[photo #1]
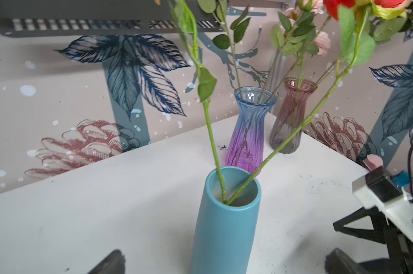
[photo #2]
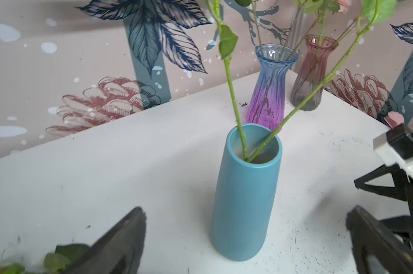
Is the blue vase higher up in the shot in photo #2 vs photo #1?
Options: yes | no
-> yes
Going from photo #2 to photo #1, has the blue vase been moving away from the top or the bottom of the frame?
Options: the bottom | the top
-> the top
